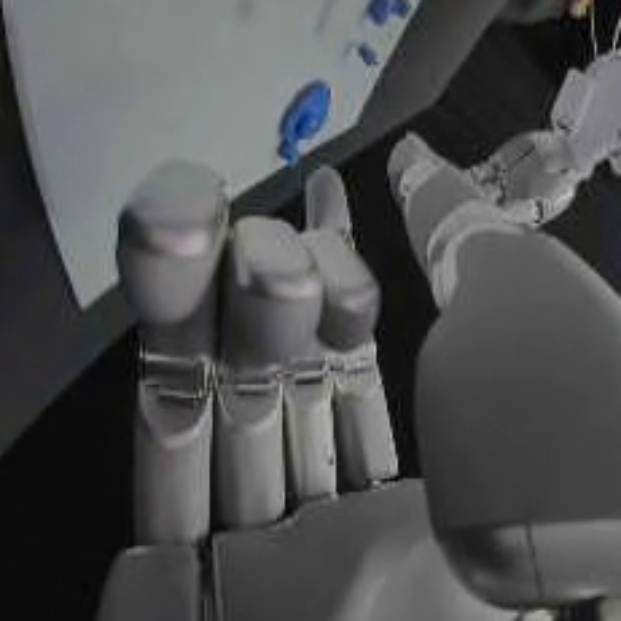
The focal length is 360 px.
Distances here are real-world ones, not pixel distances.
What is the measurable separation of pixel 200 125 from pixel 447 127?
1.264 metres

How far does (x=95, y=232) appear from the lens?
238 millimetres

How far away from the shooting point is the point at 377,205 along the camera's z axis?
3.263 feet

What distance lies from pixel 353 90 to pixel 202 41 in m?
0.254

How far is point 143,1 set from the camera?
145 mm

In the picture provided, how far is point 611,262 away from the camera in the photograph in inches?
59.75

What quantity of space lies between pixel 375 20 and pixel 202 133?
166 millimetres

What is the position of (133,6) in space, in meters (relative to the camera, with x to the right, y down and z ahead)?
(-0.092, -0.112, 0.143)

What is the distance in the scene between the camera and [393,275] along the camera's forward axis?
37.24 inches

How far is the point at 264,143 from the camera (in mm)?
345

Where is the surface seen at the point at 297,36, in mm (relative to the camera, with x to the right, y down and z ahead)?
(-18, -169, 252)

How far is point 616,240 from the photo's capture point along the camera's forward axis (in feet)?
5.356

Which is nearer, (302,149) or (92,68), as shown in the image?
(92,68)

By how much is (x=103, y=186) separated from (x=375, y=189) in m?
0.880

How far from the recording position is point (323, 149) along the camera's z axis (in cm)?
50.8

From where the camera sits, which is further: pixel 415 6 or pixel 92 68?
pixel 415 6

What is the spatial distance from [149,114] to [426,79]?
0.571m

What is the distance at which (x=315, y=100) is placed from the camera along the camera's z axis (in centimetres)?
32.7

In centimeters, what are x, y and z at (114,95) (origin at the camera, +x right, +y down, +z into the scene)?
(-11.2, -8.9, 17.3)

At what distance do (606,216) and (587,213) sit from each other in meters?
0.308
